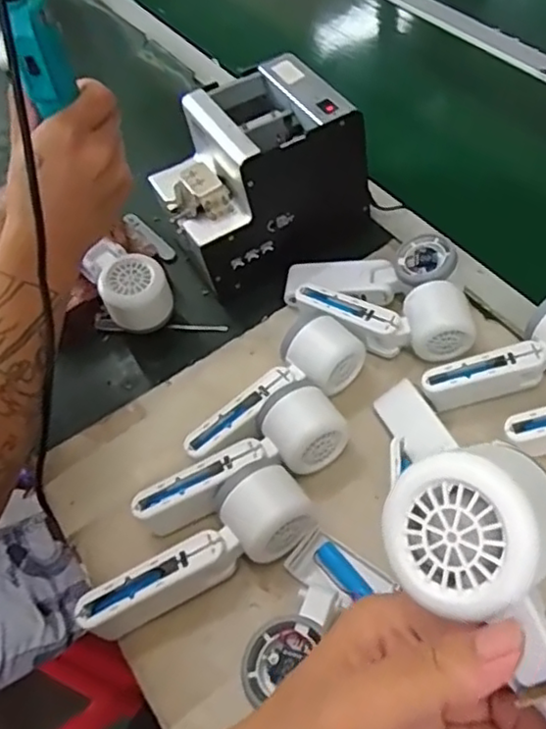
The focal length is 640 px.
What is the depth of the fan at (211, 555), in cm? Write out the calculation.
Edge pixels: (98, 637), (300, 487)
Physical size: about 17.7 cm
Size in the image = sqrt((300 - 98)^2 + (637 - 487)^2) = 252 px
Distance from the camera = focal length * physical size / size in the image = 640 * 17.7 / 252 = 45.0 cm
